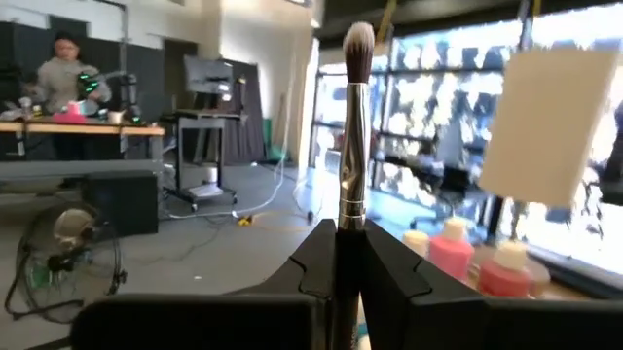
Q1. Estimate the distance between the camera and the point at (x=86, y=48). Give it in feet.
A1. The point at (x=86, y=48) sits about 13 feet away.

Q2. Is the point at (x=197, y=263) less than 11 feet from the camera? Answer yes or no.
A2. yes

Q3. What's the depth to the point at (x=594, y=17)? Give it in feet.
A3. Its depth is about 8 feet.

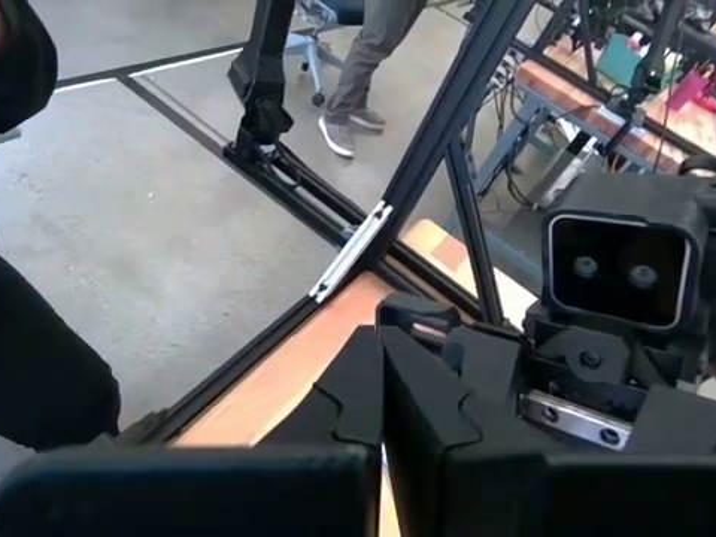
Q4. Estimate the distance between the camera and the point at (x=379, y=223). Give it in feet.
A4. The point at (x=379, y=223) sits about 2 feet away.

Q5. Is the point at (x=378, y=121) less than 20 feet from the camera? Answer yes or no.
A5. yes

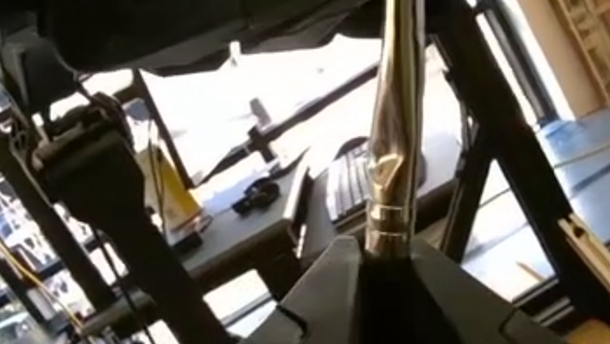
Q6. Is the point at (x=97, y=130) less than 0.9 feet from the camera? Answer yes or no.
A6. no

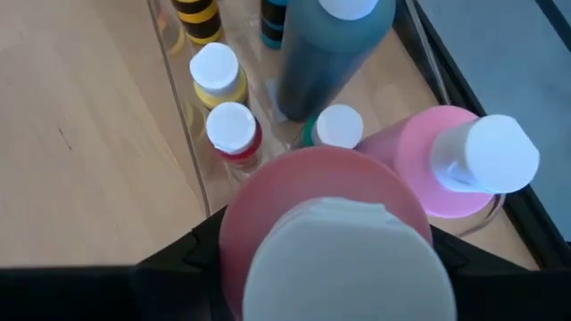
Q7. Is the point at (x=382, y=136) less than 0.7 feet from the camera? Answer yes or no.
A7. yes

